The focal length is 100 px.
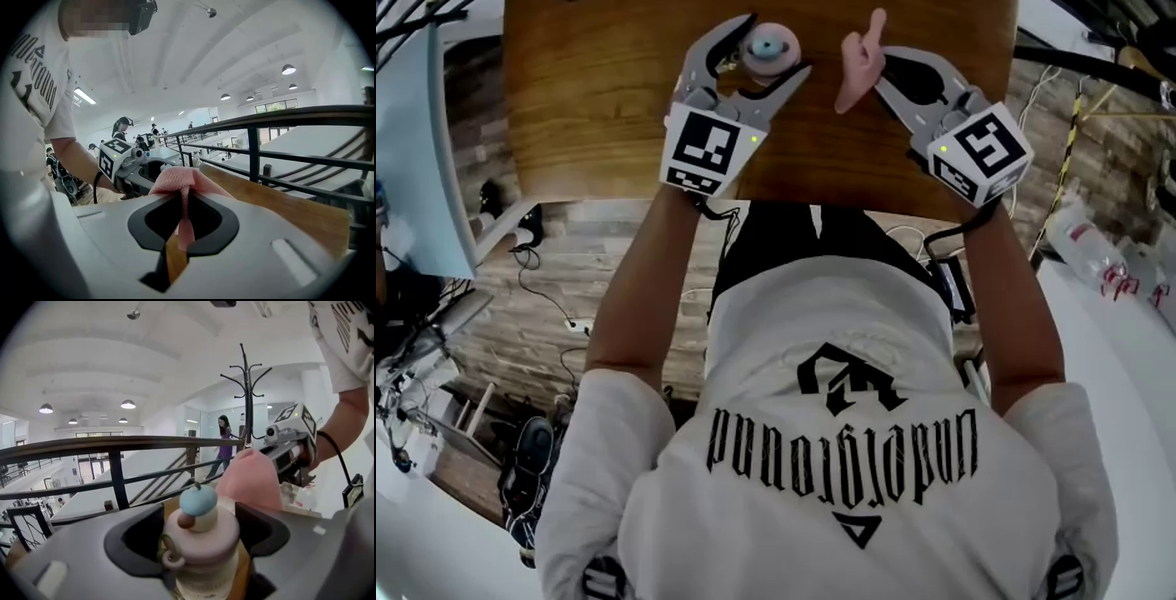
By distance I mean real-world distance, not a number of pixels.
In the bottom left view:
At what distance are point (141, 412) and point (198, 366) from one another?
4.820m

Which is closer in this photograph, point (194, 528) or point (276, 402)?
point (194, 528)

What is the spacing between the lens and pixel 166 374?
331.6 centimetres

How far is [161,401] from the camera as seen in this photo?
3723 millimetres

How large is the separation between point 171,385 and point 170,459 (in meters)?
2.501

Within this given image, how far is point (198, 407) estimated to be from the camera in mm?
3927

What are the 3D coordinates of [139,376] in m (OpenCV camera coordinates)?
(-1.879, -2.849, 3.270)

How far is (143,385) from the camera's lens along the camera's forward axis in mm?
3793

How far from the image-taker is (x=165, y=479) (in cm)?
225.6

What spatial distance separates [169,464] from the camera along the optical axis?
7.790 ft

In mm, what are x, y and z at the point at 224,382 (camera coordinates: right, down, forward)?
(701, -1341, 1673)

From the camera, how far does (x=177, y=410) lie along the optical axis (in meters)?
3.427

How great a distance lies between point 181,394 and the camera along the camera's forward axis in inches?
105.02

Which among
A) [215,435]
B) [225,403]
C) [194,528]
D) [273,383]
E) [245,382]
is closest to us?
[194,528]

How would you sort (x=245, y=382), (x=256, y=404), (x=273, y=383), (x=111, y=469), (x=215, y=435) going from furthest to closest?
1. (x=215, y=435)
2. (x=256, y=404)
3. (x=273, y=383)
4. (x=245, y=382)
5. (x=111, y=469)

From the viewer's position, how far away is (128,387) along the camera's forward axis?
373.6 centimetres

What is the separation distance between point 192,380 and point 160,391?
1.964 m

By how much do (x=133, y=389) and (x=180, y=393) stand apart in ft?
9.261

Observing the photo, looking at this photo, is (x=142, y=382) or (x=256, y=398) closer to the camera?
(x=256, y=398)

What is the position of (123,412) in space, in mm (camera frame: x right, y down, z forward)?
(-3798, -2287, 5375)

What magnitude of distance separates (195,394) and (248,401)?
2074 mm

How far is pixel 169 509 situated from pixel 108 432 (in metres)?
7.013

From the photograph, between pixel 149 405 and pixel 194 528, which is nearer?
pixel 194 528
